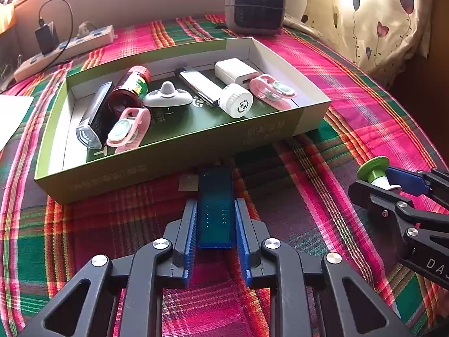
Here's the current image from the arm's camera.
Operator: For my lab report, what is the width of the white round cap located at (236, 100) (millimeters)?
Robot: 31
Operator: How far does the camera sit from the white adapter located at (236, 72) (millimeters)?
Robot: 197
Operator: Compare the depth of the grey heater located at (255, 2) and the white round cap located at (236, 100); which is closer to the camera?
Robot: white round cap
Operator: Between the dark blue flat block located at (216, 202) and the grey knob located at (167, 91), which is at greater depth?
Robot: grey knob
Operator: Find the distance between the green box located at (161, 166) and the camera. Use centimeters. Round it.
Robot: 13
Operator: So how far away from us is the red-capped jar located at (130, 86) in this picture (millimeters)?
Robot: 160
